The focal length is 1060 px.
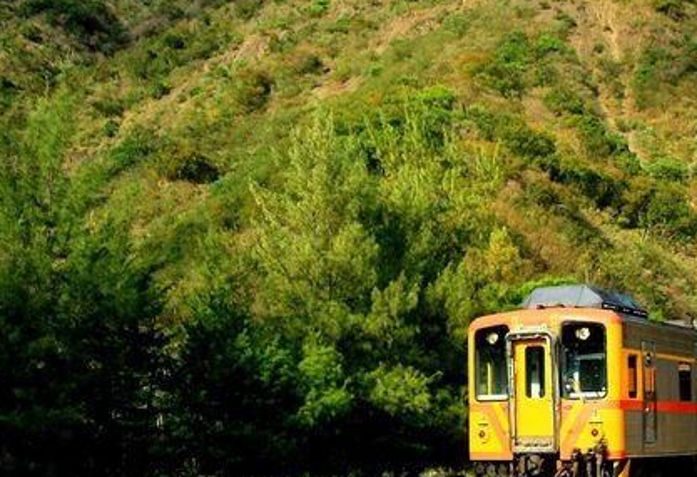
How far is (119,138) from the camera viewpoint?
236ft

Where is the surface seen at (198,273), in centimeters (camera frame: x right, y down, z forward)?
(-324, 79, 2349)

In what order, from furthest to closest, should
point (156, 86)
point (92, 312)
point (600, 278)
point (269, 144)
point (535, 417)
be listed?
point (156, 86)
point (269, 144)
point (600, 278)
point (92, 312)
point (535, 417)

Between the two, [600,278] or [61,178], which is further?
[600,278]

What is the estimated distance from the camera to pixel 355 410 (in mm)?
22079

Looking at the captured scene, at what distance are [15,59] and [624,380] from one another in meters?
73.9

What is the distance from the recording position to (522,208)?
47727mm

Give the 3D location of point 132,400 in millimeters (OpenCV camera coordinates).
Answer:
(-3997, 3049, 20114)

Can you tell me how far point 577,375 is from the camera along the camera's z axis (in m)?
15.5

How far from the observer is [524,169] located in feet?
176

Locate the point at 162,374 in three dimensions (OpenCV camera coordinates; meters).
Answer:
(-3.60, 2.67, 21.03)

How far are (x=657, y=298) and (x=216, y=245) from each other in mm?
25677

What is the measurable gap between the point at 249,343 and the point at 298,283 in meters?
2.05

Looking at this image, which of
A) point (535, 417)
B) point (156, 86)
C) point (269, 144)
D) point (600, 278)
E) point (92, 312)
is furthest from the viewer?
point (156, 86)

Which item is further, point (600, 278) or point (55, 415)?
point (600, 278)

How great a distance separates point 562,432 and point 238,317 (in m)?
8.25

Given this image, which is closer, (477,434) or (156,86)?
(477,434)

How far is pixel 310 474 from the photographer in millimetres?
22945

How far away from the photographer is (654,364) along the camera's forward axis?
1611 centimetres

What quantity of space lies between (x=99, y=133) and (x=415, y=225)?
5288 cm

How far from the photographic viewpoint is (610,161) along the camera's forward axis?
65534 millimetres

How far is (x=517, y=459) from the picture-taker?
1621cm

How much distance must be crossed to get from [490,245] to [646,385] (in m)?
10.0
